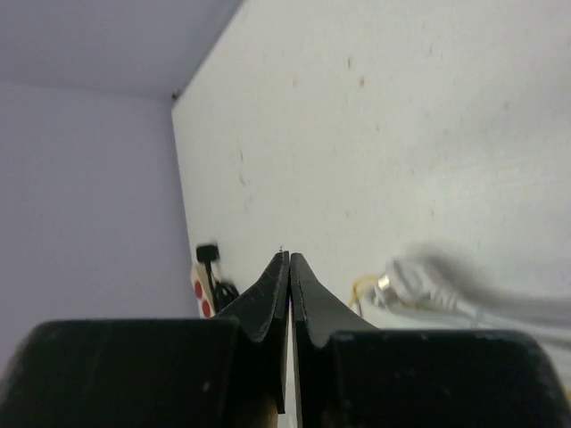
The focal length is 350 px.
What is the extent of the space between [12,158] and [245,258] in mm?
503

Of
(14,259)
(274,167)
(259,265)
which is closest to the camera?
(274,167)

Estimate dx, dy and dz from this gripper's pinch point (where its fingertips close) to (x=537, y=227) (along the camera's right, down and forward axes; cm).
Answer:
(15.2, -1.3, 6.4)

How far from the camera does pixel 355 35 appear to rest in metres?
0.322

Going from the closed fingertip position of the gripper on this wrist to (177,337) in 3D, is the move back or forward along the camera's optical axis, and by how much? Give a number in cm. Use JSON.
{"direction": "back", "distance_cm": 11.6}

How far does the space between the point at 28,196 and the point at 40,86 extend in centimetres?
22.5

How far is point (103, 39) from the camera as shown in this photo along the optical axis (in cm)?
58.3

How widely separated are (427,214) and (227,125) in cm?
38.4

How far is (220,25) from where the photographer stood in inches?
22.71

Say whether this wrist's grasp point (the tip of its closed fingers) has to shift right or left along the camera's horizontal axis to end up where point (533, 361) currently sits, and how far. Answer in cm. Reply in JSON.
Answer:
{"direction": "right", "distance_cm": 2.4}

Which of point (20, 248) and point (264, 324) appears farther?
point (20, 248)

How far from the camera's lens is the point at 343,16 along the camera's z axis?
0.332m

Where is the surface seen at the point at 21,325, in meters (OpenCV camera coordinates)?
(-0.491, 0.193, 0.629)

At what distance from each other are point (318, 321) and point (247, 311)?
1.8cm

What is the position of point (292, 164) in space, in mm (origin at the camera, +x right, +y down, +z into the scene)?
(-1, -66, 423)

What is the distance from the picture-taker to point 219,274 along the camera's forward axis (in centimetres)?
64.6

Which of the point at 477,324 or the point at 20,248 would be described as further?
the point at 20,248

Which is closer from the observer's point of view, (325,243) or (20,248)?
(325,243)

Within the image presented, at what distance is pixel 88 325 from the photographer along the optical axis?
0.034 m

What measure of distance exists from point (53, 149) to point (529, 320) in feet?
2.675

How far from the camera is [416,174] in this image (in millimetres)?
281

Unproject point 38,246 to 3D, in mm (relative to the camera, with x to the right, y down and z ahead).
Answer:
(-483, 51, 659)

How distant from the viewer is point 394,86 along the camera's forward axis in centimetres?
29.0

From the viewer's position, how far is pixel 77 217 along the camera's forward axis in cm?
70.2

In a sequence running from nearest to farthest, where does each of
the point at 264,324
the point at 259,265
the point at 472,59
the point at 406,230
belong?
1. the point at 264,324
2. the point at 472,59
3. the point at 406,230
4. the point at 259,265

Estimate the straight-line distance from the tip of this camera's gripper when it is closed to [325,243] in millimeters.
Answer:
239

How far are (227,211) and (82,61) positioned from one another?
1.290ft
